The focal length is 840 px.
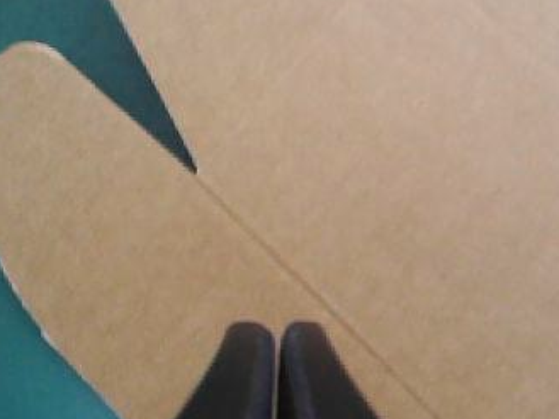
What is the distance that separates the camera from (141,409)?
0.341m

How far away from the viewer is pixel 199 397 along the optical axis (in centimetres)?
9.7

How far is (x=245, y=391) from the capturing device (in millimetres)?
98

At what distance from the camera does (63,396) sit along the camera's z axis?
0.347 meters

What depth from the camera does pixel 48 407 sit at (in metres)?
0.347

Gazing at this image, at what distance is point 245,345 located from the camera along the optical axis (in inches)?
4.33

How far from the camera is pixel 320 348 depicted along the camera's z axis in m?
0.109

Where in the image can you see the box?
(471,134)
